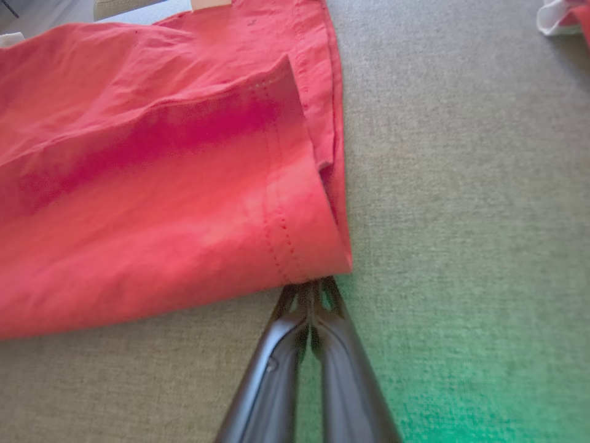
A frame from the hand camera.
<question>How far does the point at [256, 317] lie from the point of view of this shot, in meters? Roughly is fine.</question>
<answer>0.10 m</answer>
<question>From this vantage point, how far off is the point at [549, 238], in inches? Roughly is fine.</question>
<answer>4 in</answer>
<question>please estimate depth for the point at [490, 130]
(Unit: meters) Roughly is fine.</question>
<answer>0.11 m</answer>
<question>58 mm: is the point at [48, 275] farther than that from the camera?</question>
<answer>yep</answer>
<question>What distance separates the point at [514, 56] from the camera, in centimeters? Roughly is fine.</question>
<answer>13 cm</answer>
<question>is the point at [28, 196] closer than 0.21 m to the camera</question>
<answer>yep</answer>
